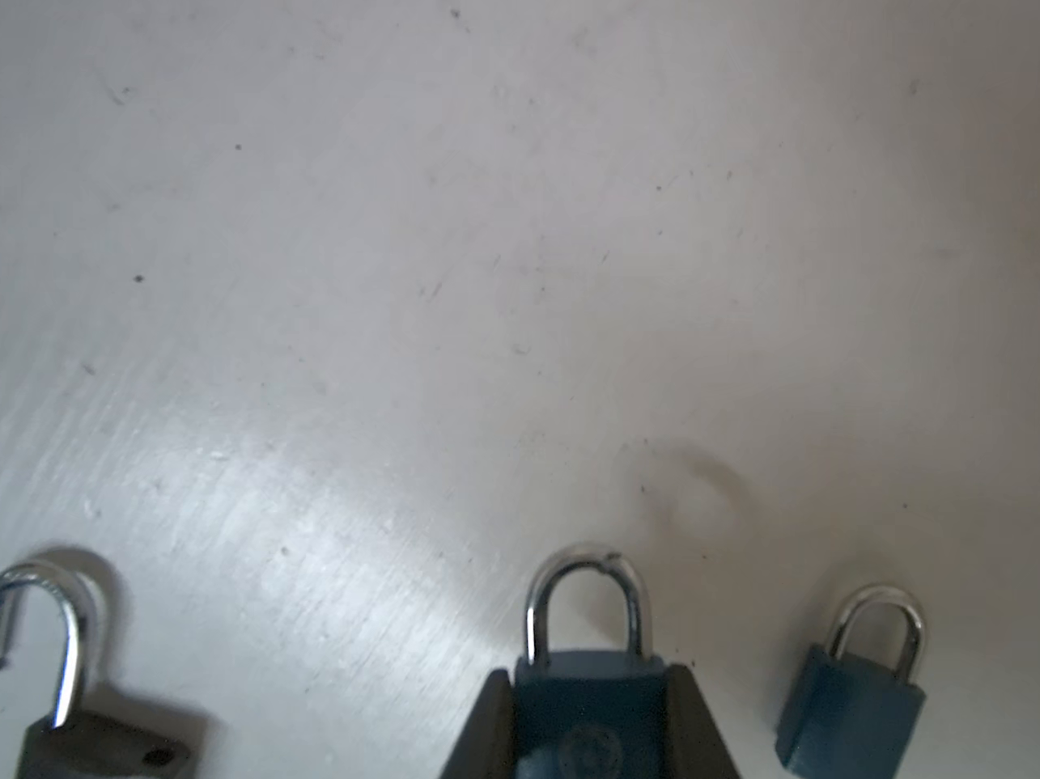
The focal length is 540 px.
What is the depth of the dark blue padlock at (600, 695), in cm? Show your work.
Actual span ≈ 2.2 cm
Edge pixels: (515, 695), (664, 695)
Span in pixels = 664 - 515 = 149 px
Distance = focal length * actual span / span in pixels = 540 * 2.2 / 149 = 8.0 cm
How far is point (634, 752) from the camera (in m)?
0.076
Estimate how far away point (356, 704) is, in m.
0.121
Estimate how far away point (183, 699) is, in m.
0.120
